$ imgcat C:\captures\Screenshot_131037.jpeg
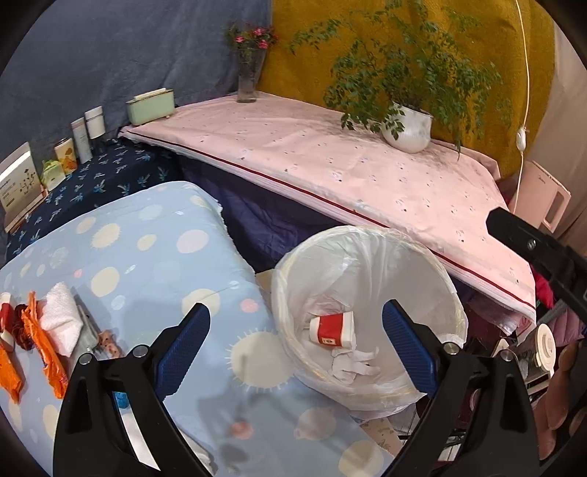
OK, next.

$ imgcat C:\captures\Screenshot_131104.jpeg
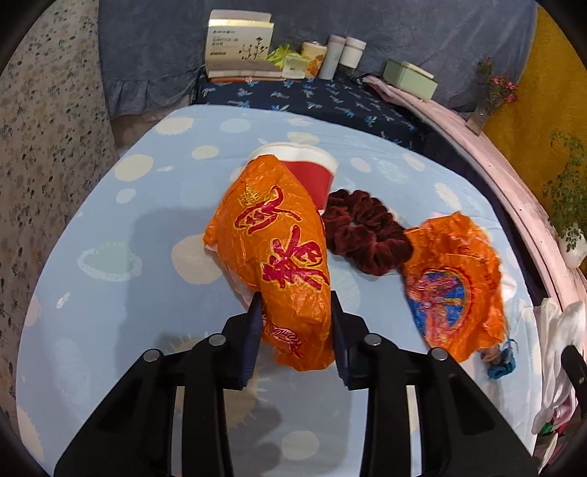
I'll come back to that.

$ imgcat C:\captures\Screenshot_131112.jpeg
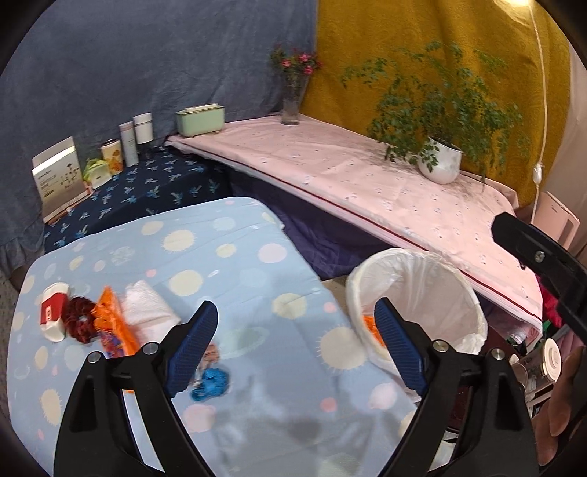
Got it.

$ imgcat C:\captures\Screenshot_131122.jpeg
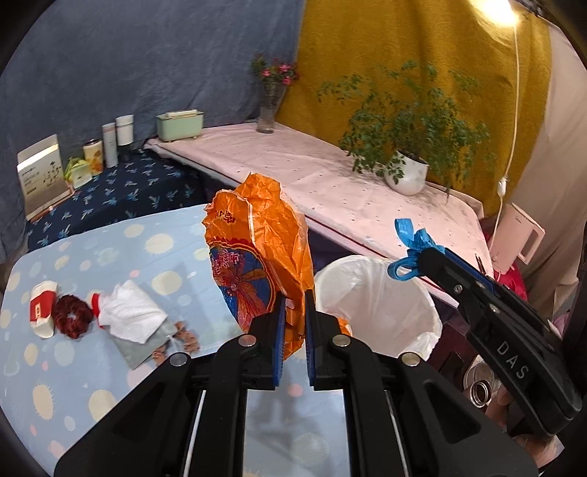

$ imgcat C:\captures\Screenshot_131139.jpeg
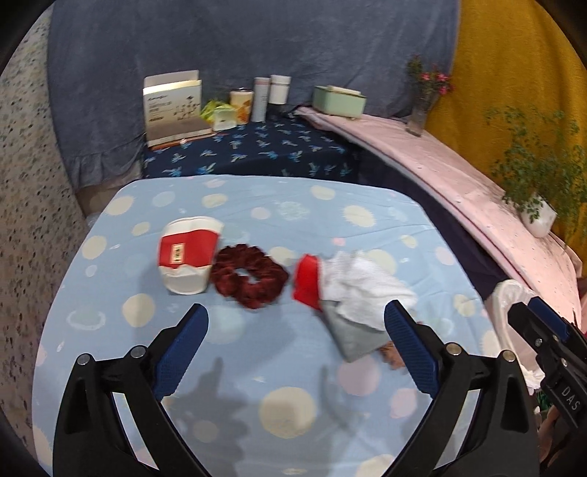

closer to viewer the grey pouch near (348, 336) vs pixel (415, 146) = grey pouch near (348, 336)
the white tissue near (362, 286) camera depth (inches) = 8
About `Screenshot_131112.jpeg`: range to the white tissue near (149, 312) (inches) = 8
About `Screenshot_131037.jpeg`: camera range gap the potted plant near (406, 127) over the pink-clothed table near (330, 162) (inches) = 3
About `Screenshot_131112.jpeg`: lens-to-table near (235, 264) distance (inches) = 14
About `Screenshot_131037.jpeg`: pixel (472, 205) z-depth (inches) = 16
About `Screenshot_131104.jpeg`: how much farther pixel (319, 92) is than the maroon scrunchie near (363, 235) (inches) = 15
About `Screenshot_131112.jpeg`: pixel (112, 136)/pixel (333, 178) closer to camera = pixel (333, 178)
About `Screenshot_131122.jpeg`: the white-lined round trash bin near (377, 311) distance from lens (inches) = 20
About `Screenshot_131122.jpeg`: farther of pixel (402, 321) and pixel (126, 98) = pixel (126, 98)
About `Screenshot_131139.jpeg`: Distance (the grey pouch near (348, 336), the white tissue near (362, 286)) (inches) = 2
